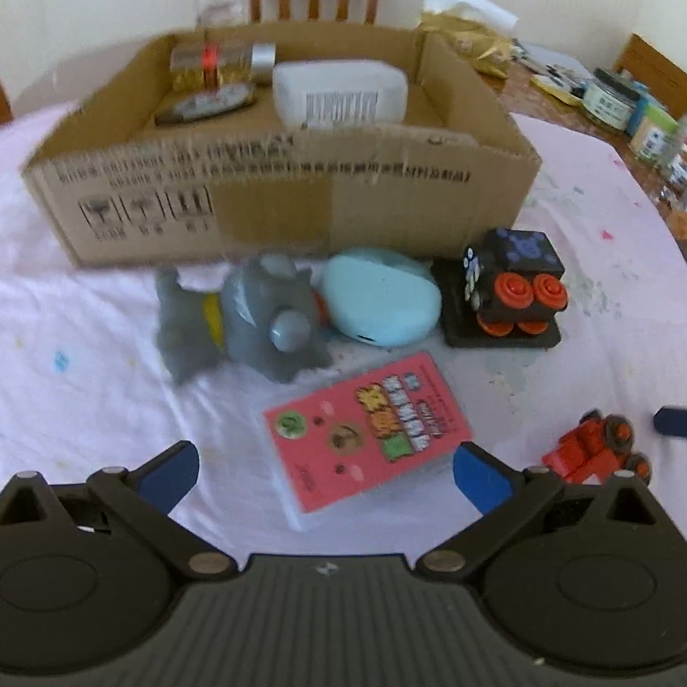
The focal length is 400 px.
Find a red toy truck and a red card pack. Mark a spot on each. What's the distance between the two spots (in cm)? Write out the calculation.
Red toy truck: pixel (597, 449), depth ≈ 14.0 cm
Red card pack: pixel (350, 436), depth ≈ 15.5 cm
Gap in the image plane ≈ 10.8 cm
Depth gap = 15.5 - 14.0 = 1.5 cm
Total distance = √(gap in the image plane² + depth gap²) = √(10.8² + 1.5²) = 10.9 cm
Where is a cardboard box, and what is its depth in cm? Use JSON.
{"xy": [127, 190], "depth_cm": 15.8}
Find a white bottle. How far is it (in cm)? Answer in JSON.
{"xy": [350, 91], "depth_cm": 22.1}
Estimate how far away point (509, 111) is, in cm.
34.8
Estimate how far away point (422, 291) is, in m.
0.182
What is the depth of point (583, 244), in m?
0.241
